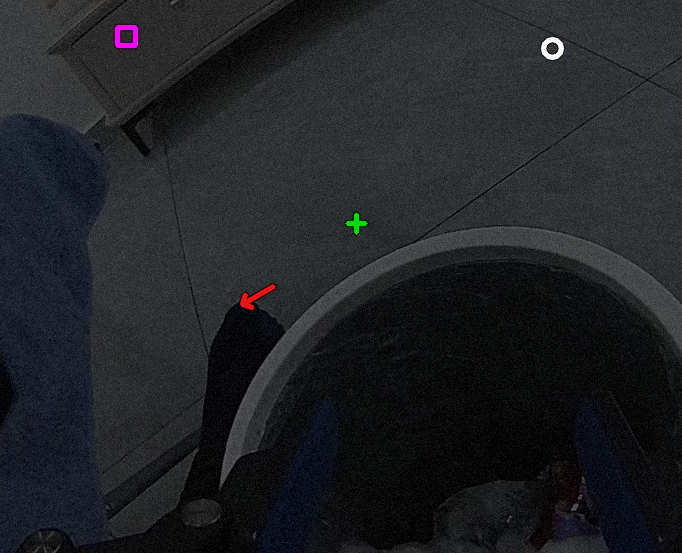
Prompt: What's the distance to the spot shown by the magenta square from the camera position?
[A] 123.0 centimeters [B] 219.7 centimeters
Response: A

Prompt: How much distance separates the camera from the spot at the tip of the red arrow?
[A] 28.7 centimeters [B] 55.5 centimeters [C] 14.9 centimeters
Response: B

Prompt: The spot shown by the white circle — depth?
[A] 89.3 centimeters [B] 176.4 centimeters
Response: A

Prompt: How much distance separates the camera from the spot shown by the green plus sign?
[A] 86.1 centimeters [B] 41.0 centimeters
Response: A

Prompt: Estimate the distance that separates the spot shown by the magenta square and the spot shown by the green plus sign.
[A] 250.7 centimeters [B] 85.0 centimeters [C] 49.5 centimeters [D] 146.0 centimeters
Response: B

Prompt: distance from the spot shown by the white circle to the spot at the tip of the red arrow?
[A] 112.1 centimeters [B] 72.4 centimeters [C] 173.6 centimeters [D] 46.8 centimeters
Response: B

